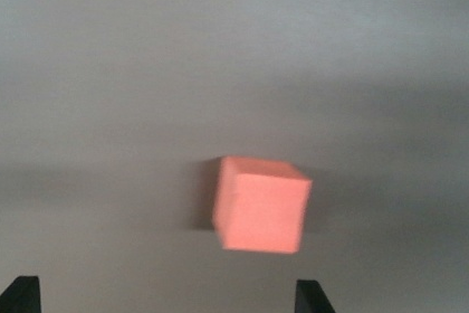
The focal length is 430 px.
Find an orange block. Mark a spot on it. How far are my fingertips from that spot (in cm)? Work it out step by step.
Where the fingertips would meet: pixel (168, 303), depth: about 16.4 cm
Orange block: pixel (262, 193), depth: about 33.7 cm
Forward = object depth - fingertip depth = 33.7 - 16.4 = 17.3 cm
Right of the fingertips: about 6.3 cm
Down from the fingertips: about -2.0 cm
Straight-line distance = sqrt(forward^2 + right^2 + down^2) = sqrt(17.3^2 + 6.3^2 + (-2.0)^2) = 18.5 cm
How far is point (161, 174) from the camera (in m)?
0.381
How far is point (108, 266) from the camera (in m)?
0.395
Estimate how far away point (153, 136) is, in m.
0.373
